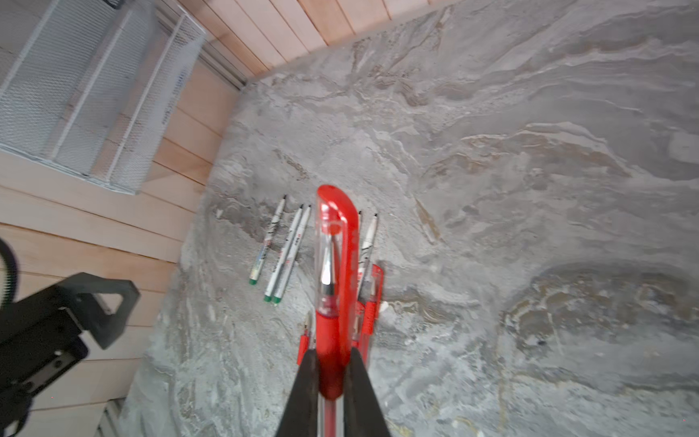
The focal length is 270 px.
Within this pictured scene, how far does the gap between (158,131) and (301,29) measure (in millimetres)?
330

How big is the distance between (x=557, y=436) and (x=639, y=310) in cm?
9.6

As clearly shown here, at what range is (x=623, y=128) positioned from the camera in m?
0.228

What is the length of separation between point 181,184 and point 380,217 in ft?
1.665

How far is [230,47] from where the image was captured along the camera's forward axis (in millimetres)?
593

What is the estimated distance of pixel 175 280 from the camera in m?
0.566

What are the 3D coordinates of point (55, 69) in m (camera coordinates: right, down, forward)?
(-0.455, -0.215, 0.378)

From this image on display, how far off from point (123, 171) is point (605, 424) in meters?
0.631

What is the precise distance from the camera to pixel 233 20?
0.531 metres

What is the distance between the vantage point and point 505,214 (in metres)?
0.255

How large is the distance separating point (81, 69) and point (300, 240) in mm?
445

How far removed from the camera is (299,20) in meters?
0.507

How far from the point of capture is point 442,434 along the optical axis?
0.754 feet

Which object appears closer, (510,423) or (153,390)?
(510,423)

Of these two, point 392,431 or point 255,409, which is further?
point 255,409

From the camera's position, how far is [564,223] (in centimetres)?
22.9

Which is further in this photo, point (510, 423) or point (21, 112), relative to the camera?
point (21, 112)

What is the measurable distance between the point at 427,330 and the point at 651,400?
0.137m

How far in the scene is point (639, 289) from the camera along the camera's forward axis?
197 mm

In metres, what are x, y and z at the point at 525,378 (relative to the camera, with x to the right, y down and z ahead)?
(0.130, 0.111, 0.213)

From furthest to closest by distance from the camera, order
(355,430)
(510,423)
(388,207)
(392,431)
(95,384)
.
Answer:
1. (95,384)
2. (388,207)
3. (392,431)
4. (510,423)
5. (355,430)

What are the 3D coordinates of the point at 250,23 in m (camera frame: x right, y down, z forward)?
(-0.204, -0.373, 0.529)

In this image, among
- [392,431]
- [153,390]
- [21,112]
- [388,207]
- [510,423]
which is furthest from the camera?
[153,390]
